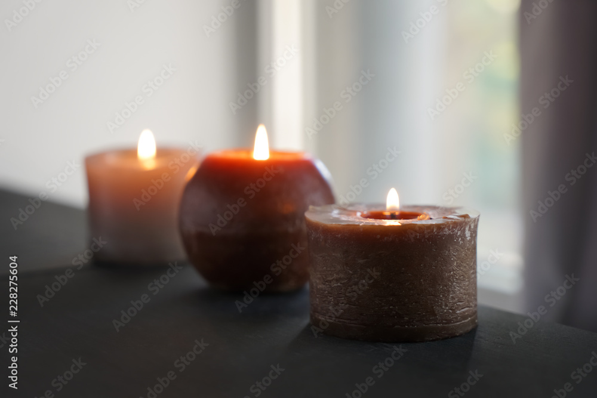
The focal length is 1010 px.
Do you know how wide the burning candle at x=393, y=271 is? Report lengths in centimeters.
6.8 cm.
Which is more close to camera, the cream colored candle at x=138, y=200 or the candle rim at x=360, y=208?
The candle rim.
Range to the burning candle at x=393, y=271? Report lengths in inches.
16.3 in.
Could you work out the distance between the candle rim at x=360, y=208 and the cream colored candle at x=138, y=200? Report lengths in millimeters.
153 mm.
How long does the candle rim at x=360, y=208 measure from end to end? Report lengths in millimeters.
76 mm.
